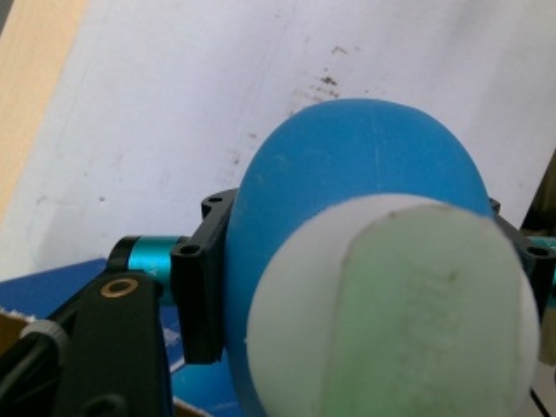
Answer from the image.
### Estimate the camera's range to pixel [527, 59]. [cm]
Looks like 35 centimeters.

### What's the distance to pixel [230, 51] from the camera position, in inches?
Looks like 15 inches.

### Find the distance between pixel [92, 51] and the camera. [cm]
Somewhere near 41 centimeters.

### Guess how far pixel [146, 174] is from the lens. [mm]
Estimated at 408 millimeters.

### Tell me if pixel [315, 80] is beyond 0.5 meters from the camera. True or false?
False.

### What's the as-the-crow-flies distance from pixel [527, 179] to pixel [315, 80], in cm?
They're about 24 centimeters apart.

